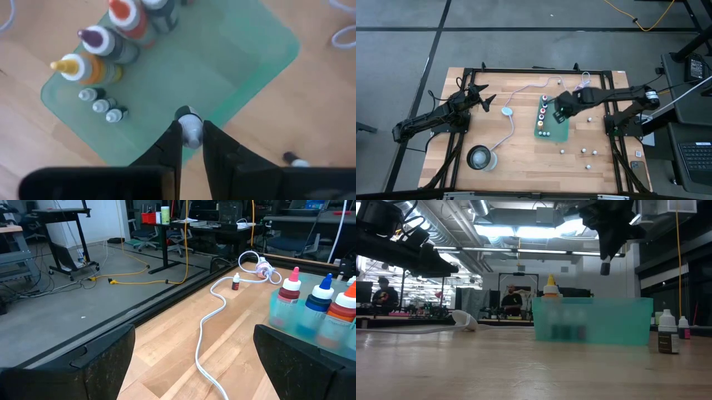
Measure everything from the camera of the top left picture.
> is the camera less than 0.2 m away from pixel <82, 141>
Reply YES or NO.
NO.
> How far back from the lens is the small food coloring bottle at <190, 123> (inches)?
4.2 in.
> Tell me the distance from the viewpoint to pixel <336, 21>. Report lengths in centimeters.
24.3 cm.
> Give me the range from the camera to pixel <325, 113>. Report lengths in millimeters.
258 mm.
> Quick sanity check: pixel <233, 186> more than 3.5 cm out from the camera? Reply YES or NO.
YES.
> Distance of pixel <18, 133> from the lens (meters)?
0.294 m.
